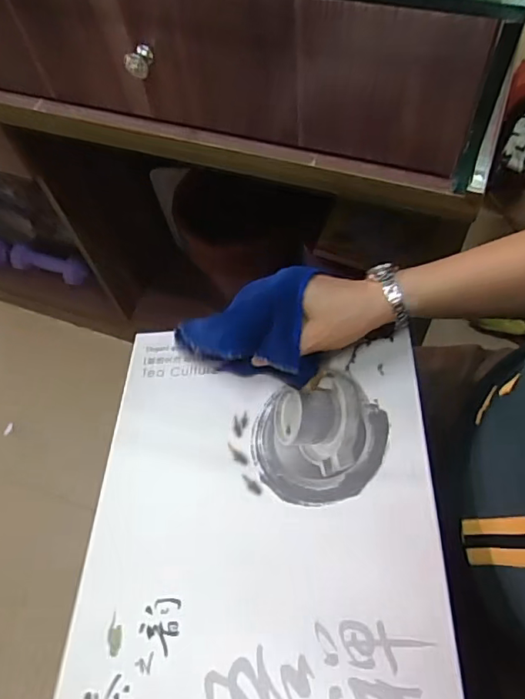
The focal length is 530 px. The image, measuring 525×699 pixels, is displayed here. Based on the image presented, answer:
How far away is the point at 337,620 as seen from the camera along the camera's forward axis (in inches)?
14.48

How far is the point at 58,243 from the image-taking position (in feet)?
3.933

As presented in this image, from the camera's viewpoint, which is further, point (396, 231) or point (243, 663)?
point (396, 231)

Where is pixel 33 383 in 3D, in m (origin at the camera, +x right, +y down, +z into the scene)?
(-0.546, 0.081, 1.259)

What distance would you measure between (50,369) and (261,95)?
1.010 meters

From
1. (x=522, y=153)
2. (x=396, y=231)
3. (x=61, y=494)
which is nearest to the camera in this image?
(x=396, y=231)

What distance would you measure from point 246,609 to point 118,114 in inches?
18.67

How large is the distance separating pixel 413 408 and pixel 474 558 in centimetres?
11.8

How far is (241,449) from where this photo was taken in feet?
1.502

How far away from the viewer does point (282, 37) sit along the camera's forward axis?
402mm

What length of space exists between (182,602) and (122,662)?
0.055 metres

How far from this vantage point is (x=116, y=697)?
0.372 m

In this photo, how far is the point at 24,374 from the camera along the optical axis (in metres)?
1.280

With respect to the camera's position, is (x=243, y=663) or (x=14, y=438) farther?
(x=14, y=438)

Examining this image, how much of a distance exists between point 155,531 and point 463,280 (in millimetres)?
322

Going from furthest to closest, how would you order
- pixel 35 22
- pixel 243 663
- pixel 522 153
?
1. pixel 522 153
2. pixel 35 22
3. pixel 243 663

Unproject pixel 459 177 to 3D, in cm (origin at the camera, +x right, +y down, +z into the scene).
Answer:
(16.8, -14.7, 44.2)

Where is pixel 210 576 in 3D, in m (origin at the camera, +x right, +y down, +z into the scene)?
(-0.039, 0.170, 0.404)

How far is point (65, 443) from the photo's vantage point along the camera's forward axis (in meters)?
1.173

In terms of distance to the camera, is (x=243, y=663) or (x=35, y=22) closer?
(x=243, y=663)

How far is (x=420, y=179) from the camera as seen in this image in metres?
0.465

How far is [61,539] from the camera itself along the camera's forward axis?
3.500 feet

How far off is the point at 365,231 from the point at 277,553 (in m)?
0.468
